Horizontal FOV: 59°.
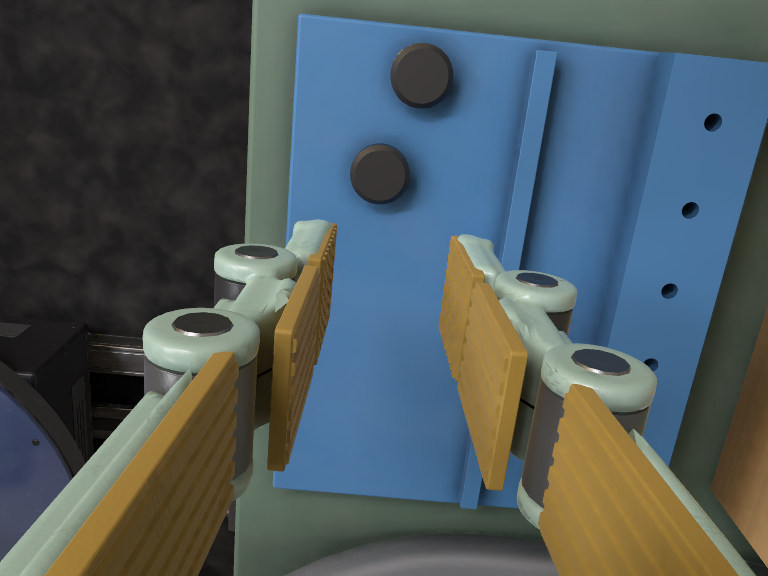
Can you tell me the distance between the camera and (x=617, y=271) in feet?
0.933

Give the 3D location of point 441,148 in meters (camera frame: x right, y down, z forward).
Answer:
(0.023, -0.057, 0.275)

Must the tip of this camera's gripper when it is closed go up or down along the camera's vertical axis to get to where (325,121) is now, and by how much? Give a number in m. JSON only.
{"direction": "up", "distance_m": 0.070}

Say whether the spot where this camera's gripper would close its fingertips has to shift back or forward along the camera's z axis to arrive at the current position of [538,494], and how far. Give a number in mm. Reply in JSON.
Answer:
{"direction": "back", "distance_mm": 69}

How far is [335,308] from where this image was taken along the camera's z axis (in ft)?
0.980

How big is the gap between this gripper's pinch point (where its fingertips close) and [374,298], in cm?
9.7

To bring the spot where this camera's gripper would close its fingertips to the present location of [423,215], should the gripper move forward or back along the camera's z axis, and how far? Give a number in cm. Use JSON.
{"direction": "forward", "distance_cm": 8.5}

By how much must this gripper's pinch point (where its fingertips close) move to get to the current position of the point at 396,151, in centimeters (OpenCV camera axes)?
(0.3, -5.8, 6.8)

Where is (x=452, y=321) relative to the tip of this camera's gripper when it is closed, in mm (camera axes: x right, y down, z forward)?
(18, 6, 1)

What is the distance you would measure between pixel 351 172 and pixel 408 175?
0.023 m

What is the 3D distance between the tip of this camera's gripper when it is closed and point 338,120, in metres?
0.103

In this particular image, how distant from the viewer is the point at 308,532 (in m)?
0.354

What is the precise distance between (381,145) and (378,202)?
0.075 ft

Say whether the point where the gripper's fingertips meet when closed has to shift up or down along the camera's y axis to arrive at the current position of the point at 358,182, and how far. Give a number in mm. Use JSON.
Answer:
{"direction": "up", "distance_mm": 46}

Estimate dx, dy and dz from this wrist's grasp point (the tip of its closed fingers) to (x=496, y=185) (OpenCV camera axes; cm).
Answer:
(4.5, -4.6, 8.0)

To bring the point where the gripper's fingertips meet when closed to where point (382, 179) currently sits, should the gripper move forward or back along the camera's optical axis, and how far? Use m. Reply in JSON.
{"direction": "forward", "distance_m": 0.070}

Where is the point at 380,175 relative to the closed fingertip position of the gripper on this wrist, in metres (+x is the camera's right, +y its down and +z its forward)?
(-0.003, -0.049, 0.070)

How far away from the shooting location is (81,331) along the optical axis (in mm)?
889

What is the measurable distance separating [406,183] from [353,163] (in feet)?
0.074

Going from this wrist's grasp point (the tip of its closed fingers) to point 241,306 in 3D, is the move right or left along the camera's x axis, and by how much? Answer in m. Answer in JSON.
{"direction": "left", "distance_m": 0.032}
